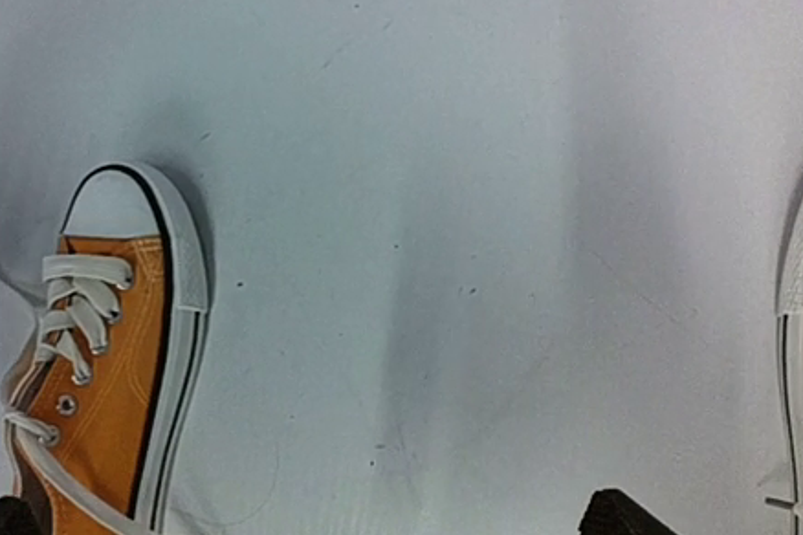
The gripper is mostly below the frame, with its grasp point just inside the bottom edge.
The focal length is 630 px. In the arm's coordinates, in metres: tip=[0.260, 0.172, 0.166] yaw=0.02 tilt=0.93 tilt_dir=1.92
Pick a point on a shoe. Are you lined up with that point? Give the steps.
Shoe: at (98, 389)
Going straight down, the gripper lands at: (482, 488)
Gap right in the image ≈ -0.164 m
Gap up in the image ≈ 0.044 m
Image right, in the arm's axes = (cos(yaw), sin(yaw)) = (cos(0.02), sin(0.02)) = (1.000, 0.020)
Image up, in the arm's axes = (-sin(yaw), cos(yaw)) = (-0.020, 1.000)
Move = gap right * image right + gap up * image up = -0.164 * (1.000, 0.020) + 0.044 * (-0.020, 1.000) = (-0.165, 0.041) m
Goal = tip + move = (0.260, 0.172) + (-0.165, 0.041) = (0.095, 0.213) m
Distance to move = sqrt((-0.165)^2 + 0.041^2) = 0.170 m
Lined up (within 0.02 m)? 0.170 >= 0.02, so no
